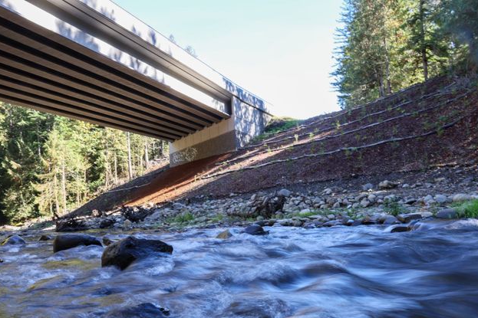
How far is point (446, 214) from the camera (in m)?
5.043
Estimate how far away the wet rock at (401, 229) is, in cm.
479.1
